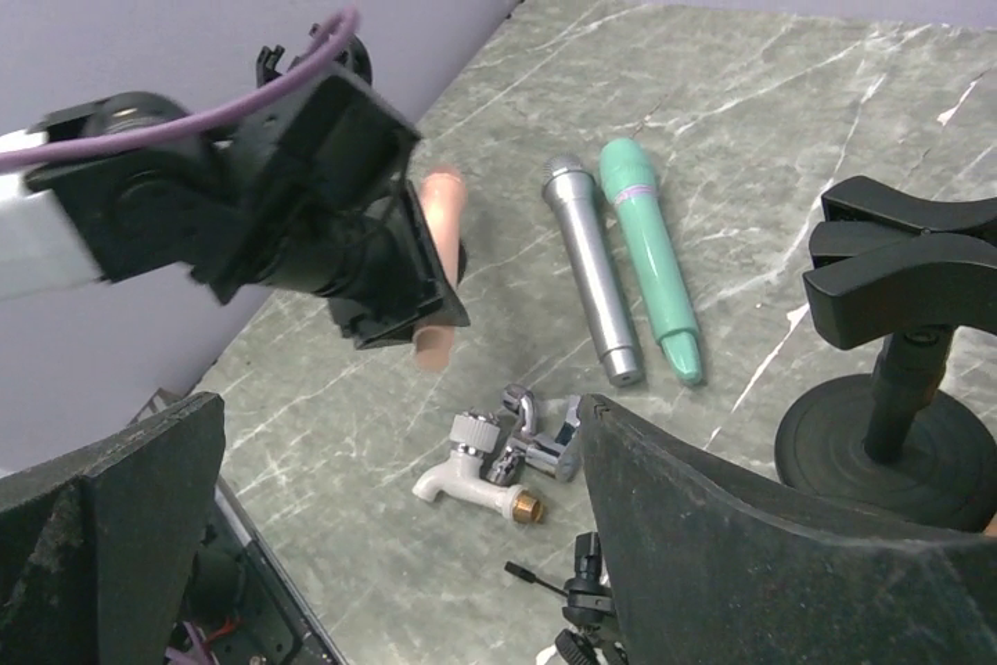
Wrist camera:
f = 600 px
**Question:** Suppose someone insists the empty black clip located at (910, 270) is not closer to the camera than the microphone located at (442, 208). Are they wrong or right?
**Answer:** wrong

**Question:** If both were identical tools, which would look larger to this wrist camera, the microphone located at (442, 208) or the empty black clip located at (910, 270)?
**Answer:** the empty black clip

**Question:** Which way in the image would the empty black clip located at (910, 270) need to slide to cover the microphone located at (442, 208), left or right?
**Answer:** left

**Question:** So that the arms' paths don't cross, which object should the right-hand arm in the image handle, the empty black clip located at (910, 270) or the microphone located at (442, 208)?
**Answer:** the empty black clip

